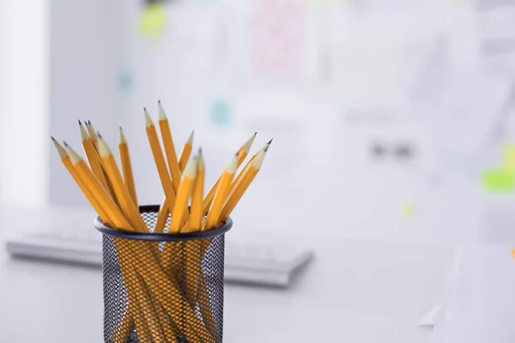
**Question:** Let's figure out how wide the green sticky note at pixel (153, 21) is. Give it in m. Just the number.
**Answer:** 0.068

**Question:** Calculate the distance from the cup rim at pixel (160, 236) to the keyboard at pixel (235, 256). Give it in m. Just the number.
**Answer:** 0.248

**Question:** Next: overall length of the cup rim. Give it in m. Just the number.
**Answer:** 0.089

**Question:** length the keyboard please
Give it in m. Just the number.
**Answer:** 0.281

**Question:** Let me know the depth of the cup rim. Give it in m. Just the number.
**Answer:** 0.655

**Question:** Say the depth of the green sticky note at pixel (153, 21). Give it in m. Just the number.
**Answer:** 1.983

